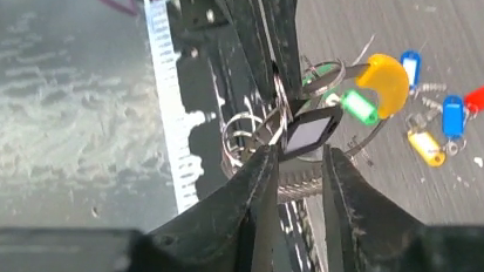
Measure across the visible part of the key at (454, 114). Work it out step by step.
Actual size: about 4.9 cm
Edges: (454, 94), (454, 138)
Size in pixels = 138 - 94 = 44 px
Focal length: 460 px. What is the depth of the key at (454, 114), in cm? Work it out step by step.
Depth = focal length * actual size / size in pixels = 460 * 4.9 / 44 = 51.2 cm
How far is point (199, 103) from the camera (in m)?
0.536
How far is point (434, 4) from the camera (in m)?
0.543
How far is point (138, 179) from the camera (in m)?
0.518
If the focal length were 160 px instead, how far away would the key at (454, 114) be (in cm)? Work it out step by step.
Depth = focal length * actual size / size in pixels = 160 * 4.9 / 44 = 17.8 cm
